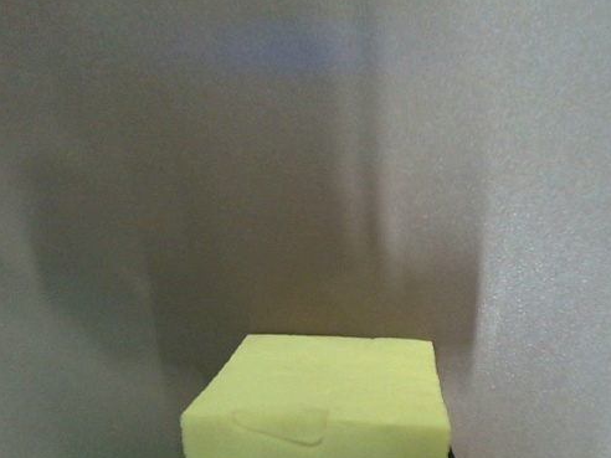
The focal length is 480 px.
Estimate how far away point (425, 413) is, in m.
0.109
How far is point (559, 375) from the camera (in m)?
0.163
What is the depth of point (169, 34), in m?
0.139
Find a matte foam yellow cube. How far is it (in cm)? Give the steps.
Position in the image: (316, 440)
Opposite edges: (185, 453), (447, 453)
Apparent span = 447 - 185 = 262 px
Actual span ≈ 5.9 cm
Depth = focal length × actual span / apparent span = 480 × 5.9 / 262 = 10.8 cm
